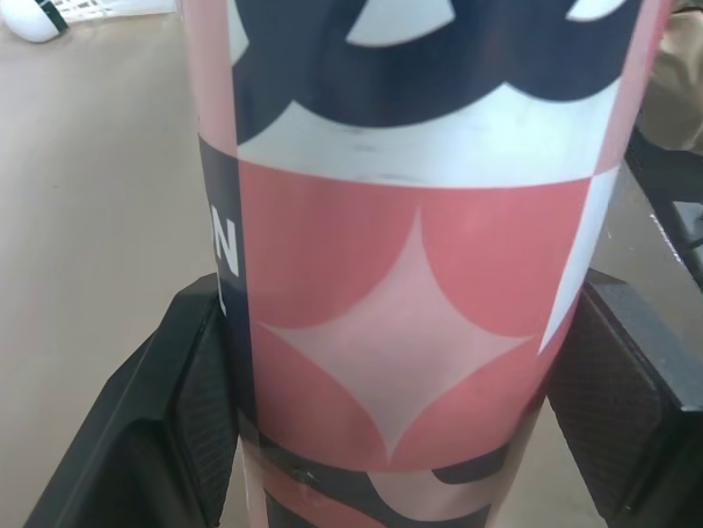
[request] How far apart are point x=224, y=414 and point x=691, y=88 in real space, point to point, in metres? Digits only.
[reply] 0.893
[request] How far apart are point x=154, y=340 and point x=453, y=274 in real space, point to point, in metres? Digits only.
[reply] 0.042
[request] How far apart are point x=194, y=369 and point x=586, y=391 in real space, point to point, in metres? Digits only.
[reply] 0.059
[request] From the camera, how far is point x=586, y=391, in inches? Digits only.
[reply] 2.8
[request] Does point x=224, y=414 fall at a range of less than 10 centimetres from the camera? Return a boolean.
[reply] true
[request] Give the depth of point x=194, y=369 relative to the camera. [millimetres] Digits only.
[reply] 62
